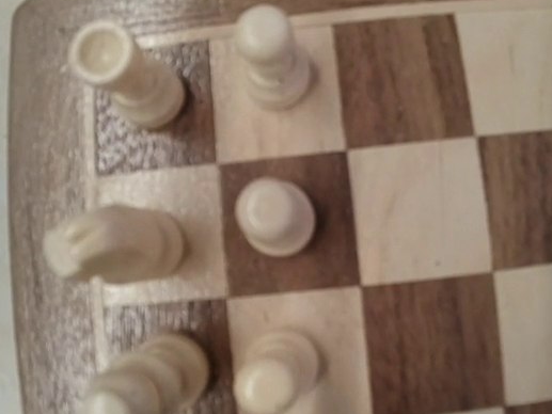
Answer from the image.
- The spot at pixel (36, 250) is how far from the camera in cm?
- 12.8 cm
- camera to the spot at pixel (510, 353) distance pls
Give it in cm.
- 11.3 cm
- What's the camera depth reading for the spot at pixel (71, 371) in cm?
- 12.4 cm
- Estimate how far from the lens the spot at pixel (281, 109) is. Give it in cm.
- 12.3 cm
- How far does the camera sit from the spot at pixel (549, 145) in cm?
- 11.7 cm
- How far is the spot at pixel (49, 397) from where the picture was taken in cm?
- 12.4 cm
